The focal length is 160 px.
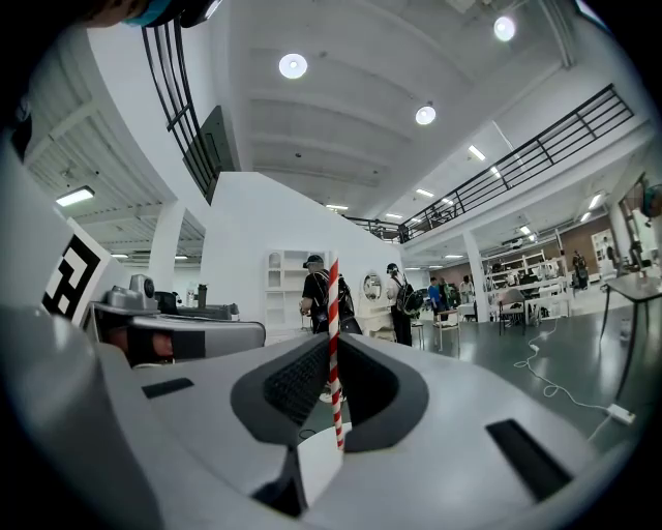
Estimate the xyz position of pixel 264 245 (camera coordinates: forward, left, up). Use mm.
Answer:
(2575, 1211, 266)

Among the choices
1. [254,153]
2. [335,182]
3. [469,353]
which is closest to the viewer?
[469,353]

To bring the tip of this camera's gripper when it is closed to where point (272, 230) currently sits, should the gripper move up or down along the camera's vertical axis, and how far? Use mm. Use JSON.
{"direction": "up", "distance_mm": 613}

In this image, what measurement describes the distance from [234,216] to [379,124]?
5226mm

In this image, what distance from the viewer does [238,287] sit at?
225.9cm

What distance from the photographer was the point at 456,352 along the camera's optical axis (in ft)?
6.557

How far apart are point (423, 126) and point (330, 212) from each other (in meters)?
4.829

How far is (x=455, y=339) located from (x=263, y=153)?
803.5 cm

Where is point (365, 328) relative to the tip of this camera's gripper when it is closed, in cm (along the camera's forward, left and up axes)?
(234.1, -53.0, -106.6)

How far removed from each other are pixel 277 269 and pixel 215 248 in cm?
121.2

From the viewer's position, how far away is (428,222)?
16.162ft

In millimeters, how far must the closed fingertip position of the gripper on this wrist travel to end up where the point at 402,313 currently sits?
2466

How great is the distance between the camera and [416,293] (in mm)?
2191

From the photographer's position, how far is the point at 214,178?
8.730 ft

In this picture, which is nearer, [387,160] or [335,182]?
[387,160]

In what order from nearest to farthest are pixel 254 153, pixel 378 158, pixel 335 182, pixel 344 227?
pixel 344 227, pixel 254 153, pixel 378 158, pixel 335 182

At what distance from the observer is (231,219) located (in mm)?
2511

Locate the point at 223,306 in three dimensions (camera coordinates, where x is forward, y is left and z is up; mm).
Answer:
(1310, 1073, -446)

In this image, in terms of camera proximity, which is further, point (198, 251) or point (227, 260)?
point (198, 251)

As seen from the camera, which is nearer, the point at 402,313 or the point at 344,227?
the point at 402,313

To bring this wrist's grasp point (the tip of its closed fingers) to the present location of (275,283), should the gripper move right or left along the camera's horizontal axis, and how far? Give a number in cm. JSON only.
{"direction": "left", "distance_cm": 92.9}

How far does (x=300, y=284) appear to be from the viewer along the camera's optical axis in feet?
8.447

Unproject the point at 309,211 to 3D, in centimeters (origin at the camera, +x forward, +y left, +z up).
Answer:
(308.3, 49.4, 100.8)

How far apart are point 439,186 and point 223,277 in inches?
340.84

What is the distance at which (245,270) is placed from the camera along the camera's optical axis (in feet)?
7.758

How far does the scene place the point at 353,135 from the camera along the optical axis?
455.1 centimetres

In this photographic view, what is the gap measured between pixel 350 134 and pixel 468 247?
5.124 m
